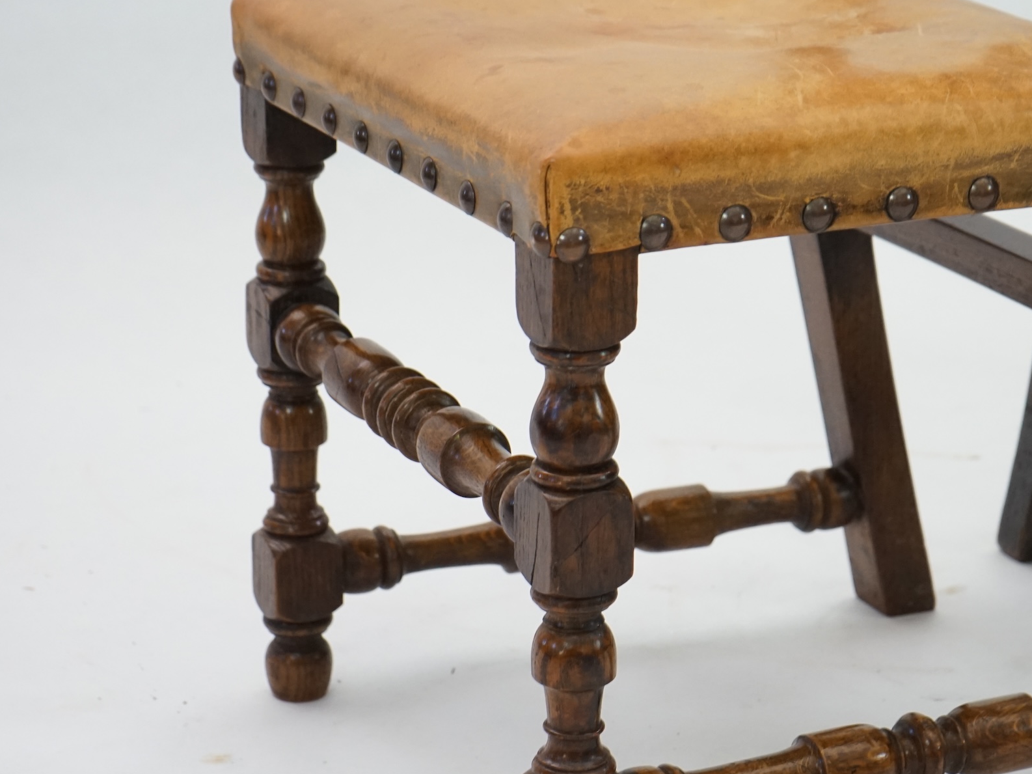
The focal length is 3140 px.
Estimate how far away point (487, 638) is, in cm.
215.1
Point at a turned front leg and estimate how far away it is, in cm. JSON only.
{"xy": [577, 602], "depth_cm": 165.0}
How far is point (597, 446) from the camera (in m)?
1.612
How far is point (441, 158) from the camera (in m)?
1.671
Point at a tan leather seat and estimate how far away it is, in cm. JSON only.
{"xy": [689, 92], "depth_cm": 161.3}
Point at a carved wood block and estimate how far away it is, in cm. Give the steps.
Position in the image: (575, 538)
Edge pixels: (516, 526), (634, 550)
Size in the image = √((634 - 516)² + (550 - 526)²) = 120 px
Actual size ≈ 6.2 cm
Distance from the camera = focal length × actual size / size in the image = 3140 × 6.2 / 120 = 162.2 cm
